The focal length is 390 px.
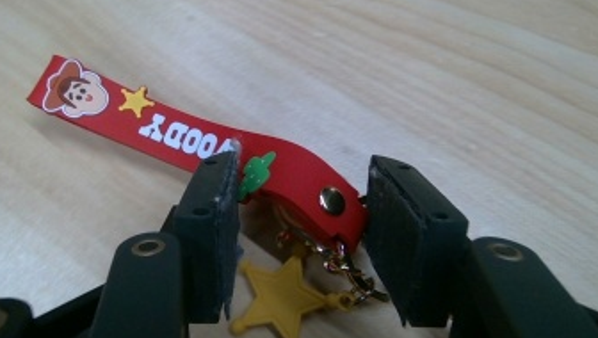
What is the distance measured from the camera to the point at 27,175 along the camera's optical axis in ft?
0.363

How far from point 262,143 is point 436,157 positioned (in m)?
0.064

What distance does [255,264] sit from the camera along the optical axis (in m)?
0.111

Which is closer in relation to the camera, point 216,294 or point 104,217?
point 216,294

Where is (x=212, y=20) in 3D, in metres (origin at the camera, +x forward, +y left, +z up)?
(0.135, 0.031, 0.053)

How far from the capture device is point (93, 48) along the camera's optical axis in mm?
126

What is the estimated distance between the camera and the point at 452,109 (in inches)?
5.32

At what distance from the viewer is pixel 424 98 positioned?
0.443ft

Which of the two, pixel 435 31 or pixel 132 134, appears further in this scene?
pixel 435 31

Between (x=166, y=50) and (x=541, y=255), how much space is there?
0.450 ft

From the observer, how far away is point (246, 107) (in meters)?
0.126

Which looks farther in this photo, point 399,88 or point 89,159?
point 399,88

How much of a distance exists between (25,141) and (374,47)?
0.119m

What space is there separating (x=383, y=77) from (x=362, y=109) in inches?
0.59

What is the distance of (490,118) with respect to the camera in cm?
13.6

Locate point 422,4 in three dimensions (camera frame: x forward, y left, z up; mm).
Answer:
(147, -46, 61)

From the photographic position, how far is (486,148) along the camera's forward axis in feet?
0.433

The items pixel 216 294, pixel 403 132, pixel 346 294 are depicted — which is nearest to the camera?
pixel 216 294

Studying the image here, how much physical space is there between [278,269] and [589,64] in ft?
0.441

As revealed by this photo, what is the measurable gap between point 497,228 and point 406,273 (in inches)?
2.41

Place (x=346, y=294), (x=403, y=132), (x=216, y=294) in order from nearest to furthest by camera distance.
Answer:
(x=216, y=294) < (x=346, y=294) < (x=403, y=132)

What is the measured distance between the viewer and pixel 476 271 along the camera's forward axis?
6.7 cm

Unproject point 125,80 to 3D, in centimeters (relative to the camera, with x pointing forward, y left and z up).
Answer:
(12.4, 5.7, 2.9)
